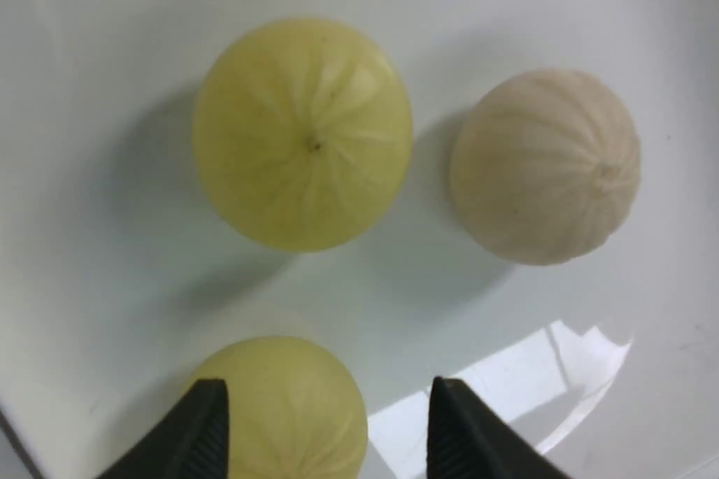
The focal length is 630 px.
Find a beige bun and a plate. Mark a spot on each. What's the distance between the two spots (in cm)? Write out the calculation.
Beige bun: pixel (543, 163), depth ~ 15.2 cm
Plate: pixel (29, 175), depth ~ 16.1 cm
Gap in the image plane ~ 12.7 cm
Depth gap = 16.1 - 15.2 = 0.9 cm
Total distance = sqrt(gap in the image plane**2 + depth gap**2) = sqrt(12.7**2 + 0.9**2) = 12.7 cm
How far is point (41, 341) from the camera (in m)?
0.169
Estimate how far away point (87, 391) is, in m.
0.175
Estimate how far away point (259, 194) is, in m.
0.143
